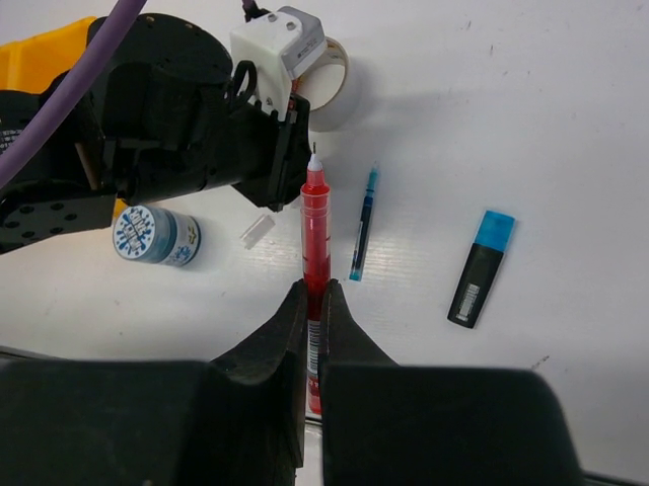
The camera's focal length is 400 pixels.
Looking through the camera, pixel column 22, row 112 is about 9 in away.
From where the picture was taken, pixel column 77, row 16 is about 24 in away.
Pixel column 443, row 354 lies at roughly 14 in from the camera.
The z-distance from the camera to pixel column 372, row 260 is 16 in.
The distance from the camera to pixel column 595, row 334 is 13 in.
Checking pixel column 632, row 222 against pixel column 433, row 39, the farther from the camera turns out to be pixel column 433, row 39.
